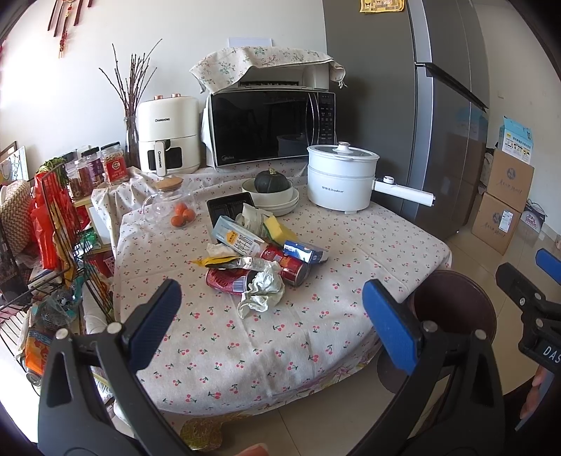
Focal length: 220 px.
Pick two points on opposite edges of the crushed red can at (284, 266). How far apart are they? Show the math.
Real size: about 9.4 cm
Edge pixels: (262, 254), (306, 278)
Apparent size = sqrt((306 - 262)^2 + (278 - 254)^2) = 50 px
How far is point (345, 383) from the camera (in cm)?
43.5
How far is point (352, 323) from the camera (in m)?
0.294
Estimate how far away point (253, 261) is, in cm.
36.9
